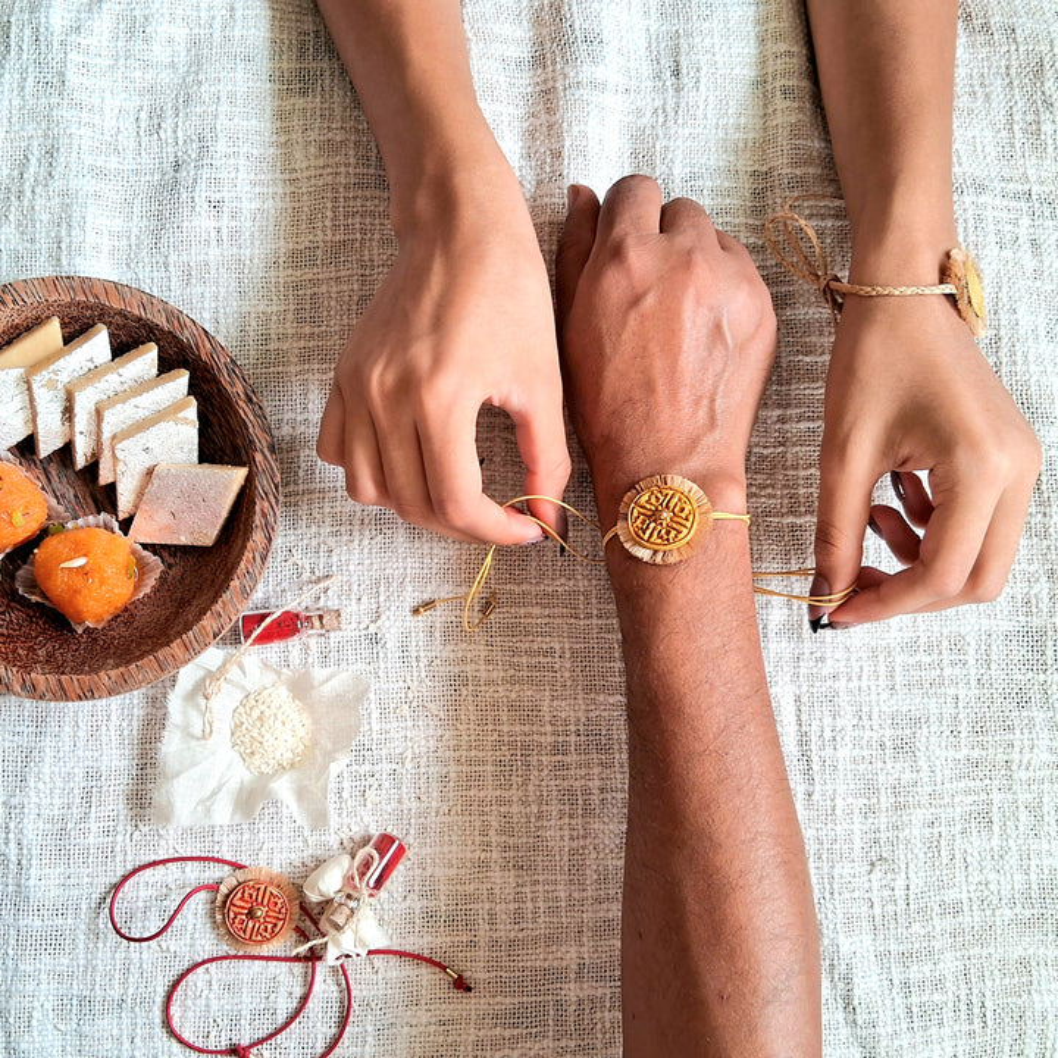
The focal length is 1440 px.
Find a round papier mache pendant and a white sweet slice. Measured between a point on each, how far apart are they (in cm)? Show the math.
Round papier mache pendant: at (663, 519), depth ≈ 59.1 cm
White sweet slice: at (56, 382), depth ≈ 62.2 cm
Gap across the image ≈ 26.6 cm
Depth gap = 62.2 - 59.1 = 3.1 cm
Total distance = √(gap across the image² + depth gap²) = √(26.6² + 3.1²) = 26.8 cm
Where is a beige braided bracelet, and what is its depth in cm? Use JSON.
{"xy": [835, 291], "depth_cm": 62.9}
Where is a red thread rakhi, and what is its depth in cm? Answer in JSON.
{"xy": [276, 922], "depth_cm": 61.7}
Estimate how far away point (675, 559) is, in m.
0.590
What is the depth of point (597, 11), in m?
0.684
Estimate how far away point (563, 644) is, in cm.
64.2
